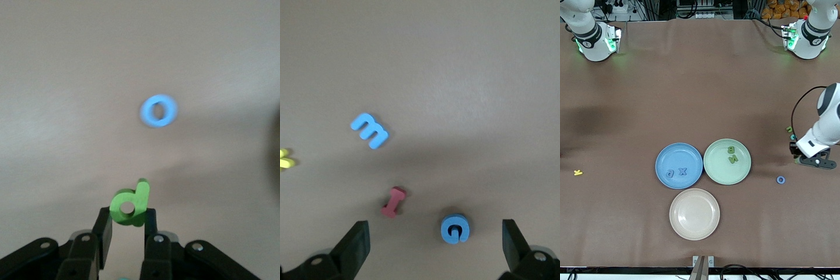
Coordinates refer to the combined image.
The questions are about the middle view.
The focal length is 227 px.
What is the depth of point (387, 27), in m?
0.233
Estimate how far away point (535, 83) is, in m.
0.242
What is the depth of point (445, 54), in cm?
23.7
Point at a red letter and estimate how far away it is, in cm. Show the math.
Position in the image: (394, 201)
Edge pixels: (386, 216), (400, 188)
Size in pixels = √((400 − 386)² + (216 − 188)²) = 31 px
Real size ≈ 3.4 cm
Distance from the camera = focal length × real size / size in pixels = 227 × 3.4 / 31 = 24.9 cm
